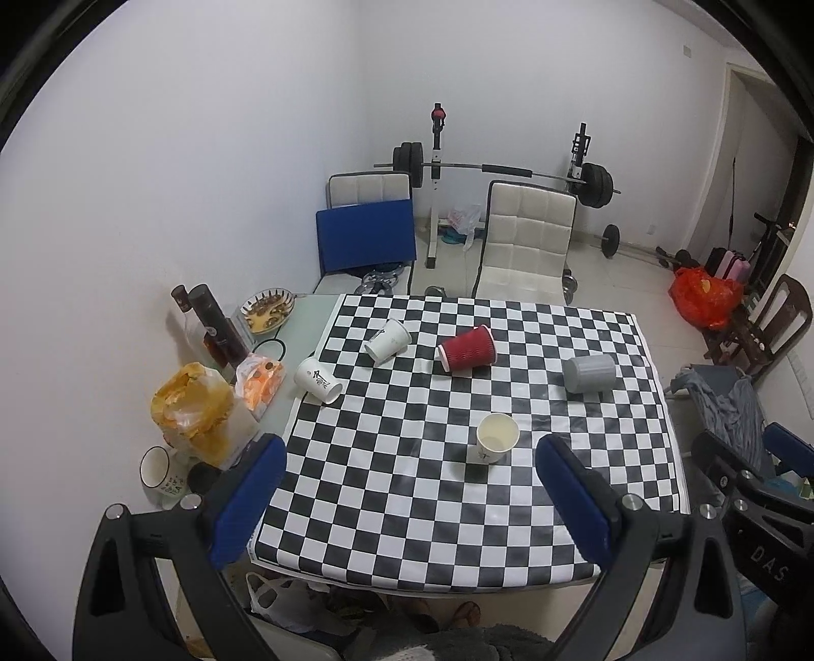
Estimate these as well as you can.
4 cm of clearance, enough for the red cup near 470,350? True or false?
False.

How far should the jaws open to grab the white paper cup near 312,375?
Probably around 6.6 cm.

the depth at the white paper cup near 312,375?
I'd estimate 63.1 cm.

Whats the length of the white paper cup near 312,375
close to 10.6 cm

How long is the red cup near 470,350 in actual size?
I make the red cup near 470,350 about 12.1 cm.

